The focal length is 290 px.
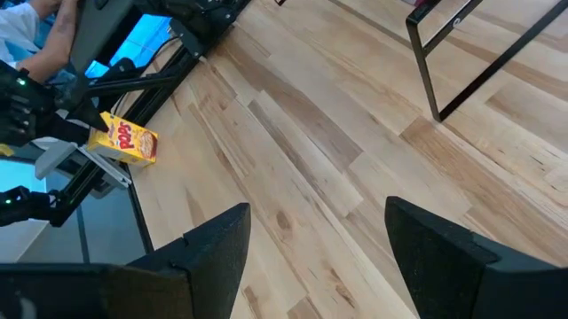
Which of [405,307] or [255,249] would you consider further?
[255,249]

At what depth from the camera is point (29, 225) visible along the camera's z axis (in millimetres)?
2627

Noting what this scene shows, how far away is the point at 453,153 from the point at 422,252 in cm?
30.3

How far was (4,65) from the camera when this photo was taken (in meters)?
0.433

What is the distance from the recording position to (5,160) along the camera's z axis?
109.1cm

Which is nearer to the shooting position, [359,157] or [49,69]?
[359,157]

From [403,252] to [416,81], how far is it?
353 mm

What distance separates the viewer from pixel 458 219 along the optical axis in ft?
1.031

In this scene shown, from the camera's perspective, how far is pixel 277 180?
0.453 metres

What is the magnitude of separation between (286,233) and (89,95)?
19.68 inches

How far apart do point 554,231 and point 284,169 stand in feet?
1.053

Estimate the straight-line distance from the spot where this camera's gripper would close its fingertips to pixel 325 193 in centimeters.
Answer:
30.0

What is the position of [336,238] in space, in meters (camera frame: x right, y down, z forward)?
(0.063, 0.103, 0.377)

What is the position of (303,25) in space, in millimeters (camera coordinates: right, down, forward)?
(28, -249, 529)

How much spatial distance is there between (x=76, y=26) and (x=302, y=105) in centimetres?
98.4

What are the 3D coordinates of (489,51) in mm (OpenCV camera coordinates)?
(247, -134, 351)

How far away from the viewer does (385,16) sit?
0.443 meters

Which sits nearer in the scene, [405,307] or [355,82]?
[405,307]

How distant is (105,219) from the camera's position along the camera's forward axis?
7.022 ft

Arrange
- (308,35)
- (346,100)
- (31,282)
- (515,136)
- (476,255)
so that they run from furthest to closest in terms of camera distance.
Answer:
(308,35) > (346,100) > (515,136) > (476,255) > (31,282)

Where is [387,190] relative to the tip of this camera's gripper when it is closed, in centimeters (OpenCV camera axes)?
(11.4, 2.0, 25.3)

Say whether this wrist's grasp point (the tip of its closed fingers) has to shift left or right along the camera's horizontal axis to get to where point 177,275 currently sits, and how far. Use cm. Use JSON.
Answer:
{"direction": "left", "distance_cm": 3.2}

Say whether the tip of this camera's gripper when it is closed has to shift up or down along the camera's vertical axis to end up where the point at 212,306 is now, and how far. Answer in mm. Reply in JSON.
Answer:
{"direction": "down", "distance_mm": 18}

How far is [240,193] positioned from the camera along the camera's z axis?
18.99 inches

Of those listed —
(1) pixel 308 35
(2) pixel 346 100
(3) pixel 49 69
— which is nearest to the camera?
(2) pixel 346 100

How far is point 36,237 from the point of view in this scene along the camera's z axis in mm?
2698

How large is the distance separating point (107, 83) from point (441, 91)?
629mm
